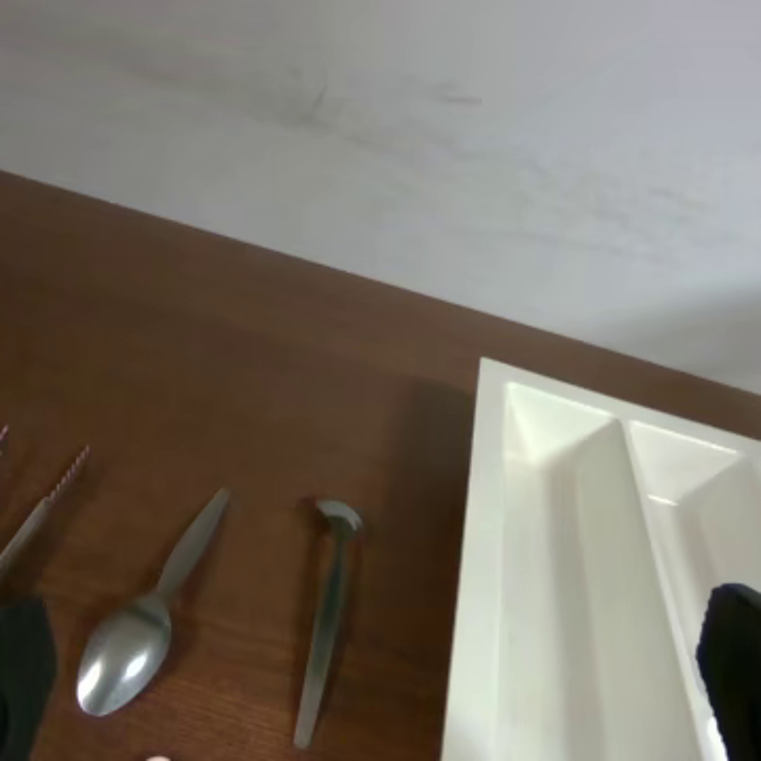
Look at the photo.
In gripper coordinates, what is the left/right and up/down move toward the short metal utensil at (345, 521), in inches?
Go 0.8 inches left and 5.8 inches down.

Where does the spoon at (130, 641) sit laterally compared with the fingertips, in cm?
From here, 9.4 centimeters left.

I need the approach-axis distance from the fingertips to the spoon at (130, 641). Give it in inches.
4.6 inches forward.

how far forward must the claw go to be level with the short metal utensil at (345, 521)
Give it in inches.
The short metal utensil at (345, 521): 8.4 inches.

